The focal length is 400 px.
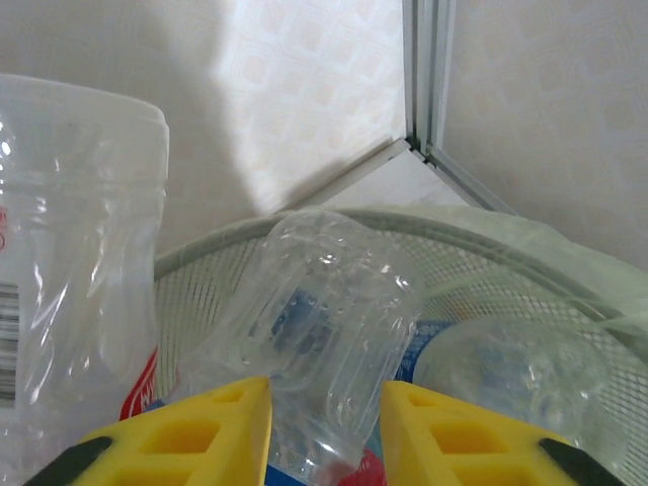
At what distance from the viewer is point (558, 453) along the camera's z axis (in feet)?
0.198

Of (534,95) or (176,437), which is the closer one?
(176,437)

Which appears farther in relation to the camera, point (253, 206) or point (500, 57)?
point (253, 206)

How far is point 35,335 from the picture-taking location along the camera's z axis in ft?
0.315

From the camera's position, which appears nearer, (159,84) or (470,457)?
(470,457)

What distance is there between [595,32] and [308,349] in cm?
33.5

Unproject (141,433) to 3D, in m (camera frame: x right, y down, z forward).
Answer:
(-0.030, 0.031, 0.065)

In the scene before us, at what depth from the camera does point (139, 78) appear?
31.7 centimetres

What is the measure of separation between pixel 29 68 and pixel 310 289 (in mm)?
275

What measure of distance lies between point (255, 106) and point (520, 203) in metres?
0.338

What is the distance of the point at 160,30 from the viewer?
30.1cm

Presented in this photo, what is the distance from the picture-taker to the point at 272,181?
1.604 feet

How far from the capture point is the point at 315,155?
1.636 feet

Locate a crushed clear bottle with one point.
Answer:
(334,304)

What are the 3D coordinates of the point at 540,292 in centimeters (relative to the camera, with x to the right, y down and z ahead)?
(6.5, 1.4, 11.9)

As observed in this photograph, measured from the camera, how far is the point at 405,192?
0.502 metres

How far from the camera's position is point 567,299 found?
0.114m

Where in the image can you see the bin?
(486, 227)

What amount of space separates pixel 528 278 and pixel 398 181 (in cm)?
40.5
